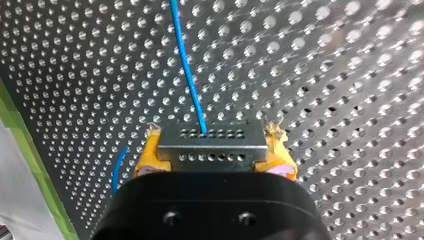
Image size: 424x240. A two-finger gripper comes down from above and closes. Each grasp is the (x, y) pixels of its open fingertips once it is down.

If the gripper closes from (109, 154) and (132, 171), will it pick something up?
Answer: Yes

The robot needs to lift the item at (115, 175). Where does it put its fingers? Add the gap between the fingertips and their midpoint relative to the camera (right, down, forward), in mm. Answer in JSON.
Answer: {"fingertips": [[111, 157], [129, 169]], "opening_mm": 27, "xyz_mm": [-116, 52, 385]}

